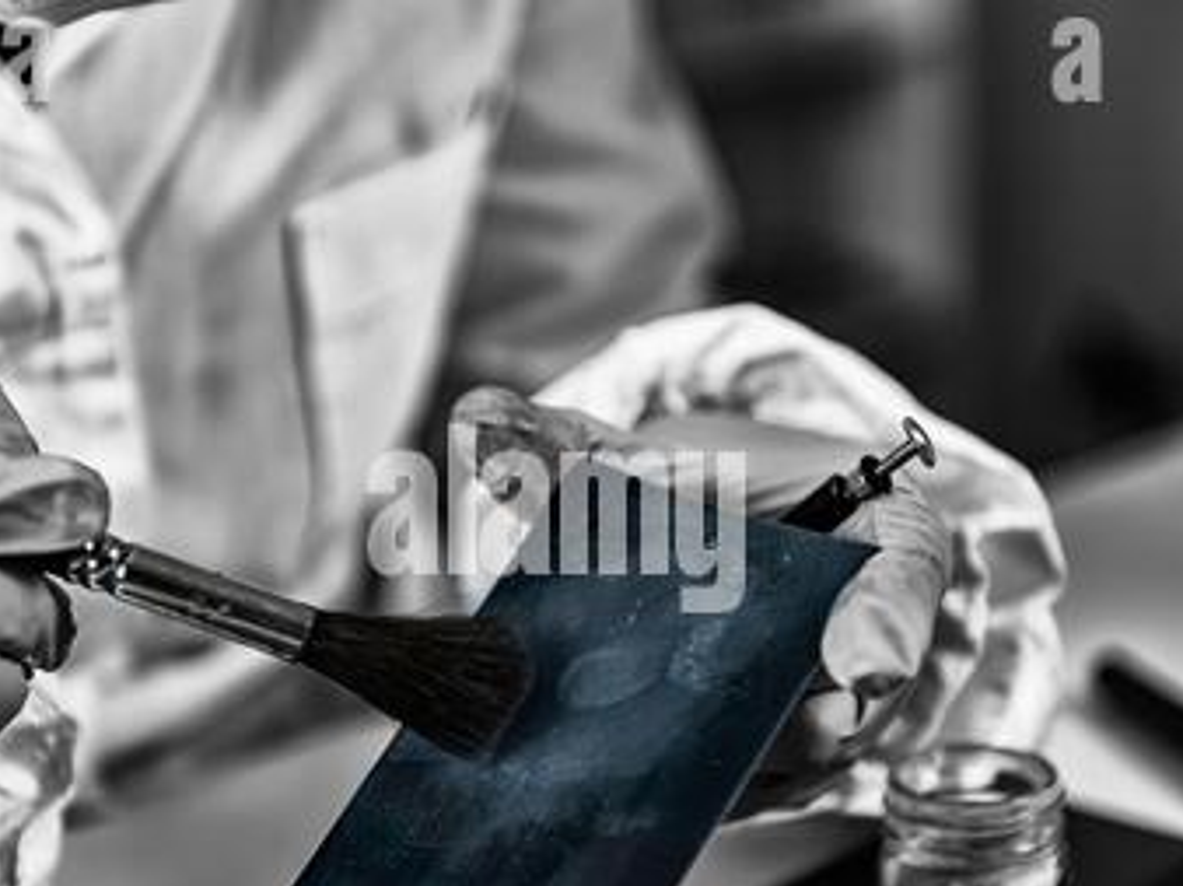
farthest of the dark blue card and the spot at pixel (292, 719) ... the spot at pixel (292, 719)
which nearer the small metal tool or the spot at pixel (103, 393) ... the small metal tool
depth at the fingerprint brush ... 22.7in
